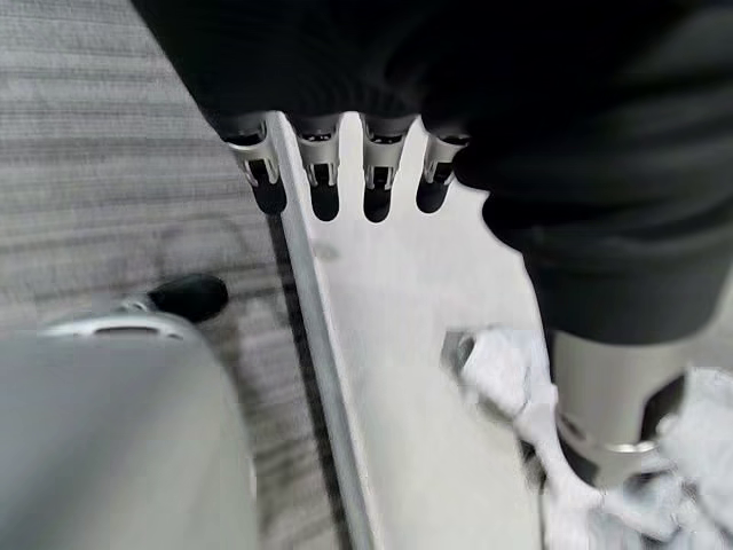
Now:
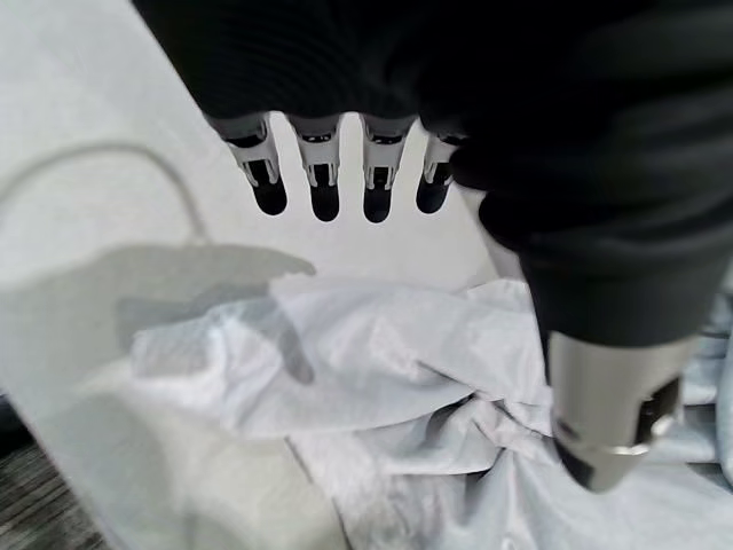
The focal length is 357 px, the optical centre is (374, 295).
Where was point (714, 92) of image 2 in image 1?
on the gripper
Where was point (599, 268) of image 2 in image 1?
on the gripper
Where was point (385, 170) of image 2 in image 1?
on the gripper
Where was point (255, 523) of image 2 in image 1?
[491, 514]
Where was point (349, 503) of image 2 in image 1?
[556, 531]
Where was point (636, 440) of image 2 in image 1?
on the gripper
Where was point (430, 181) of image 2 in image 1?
on the gripper
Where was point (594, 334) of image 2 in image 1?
on the gripper
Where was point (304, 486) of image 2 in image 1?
[529, 502]
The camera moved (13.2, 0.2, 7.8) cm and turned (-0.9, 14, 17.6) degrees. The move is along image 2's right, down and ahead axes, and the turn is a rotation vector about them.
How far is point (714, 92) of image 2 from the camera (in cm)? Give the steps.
In image 1: it moves with the camera, so can't triangulate
Depth ≈ 4.2 cm
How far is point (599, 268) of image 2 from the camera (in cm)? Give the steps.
In image 1: it moves with the camera, so can't triangulate
Depth ≈ 5.7 cm
